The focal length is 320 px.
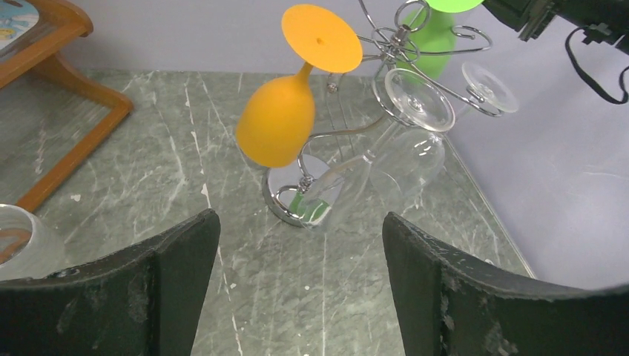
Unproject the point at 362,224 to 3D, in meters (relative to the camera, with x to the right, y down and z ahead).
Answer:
(0.090, 0.082, 0.591)

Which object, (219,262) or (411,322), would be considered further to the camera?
(219,262)

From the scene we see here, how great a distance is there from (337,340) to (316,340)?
0.033m

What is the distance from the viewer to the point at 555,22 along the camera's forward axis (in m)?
0.617

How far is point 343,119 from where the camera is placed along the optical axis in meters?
0.728

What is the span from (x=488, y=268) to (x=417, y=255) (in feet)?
0.070

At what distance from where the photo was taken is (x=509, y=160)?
0.729 meters

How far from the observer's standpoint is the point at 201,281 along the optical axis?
4.94 inches

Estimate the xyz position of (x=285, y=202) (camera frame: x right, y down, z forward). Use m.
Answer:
(-0.047, 0.039, 0.550)

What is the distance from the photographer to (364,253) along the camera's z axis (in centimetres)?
55.9

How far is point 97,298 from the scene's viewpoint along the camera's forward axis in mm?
66

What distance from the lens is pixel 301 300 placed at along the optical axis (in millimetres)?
482

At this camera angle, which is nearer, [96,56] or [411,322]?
[411,322]

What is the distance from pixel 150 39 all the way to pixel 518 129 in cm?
77.5

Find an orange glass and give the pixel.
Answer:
[277, 125]

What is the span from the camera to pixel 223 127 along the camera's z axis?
60.6 centimetres

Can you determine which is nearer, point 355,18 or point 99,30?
point 99,30

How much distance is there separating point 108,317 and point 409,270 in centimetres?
8.7

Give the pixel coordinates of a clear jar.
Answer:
[14,241]
